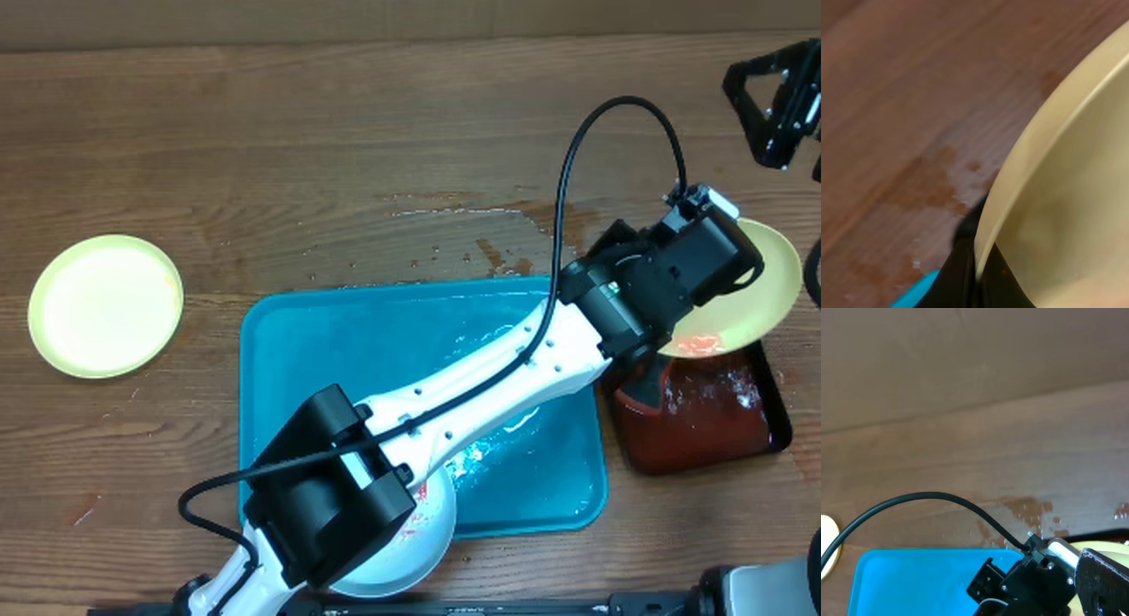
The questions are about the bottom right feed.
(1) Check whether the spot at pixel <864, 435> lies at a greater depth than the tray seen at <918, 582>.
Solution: yes
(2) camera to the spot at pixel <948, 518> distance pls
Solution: 63.5 centimeters
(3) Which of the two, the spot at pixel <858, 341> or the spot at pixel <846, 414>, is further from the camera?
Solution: the spot at pixel <846, 414>
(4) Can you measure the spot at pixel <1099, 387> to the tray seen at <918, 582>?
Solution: 58.5 centimeters
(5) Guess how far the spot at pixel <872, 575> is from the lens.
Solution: 63.1 centimeters
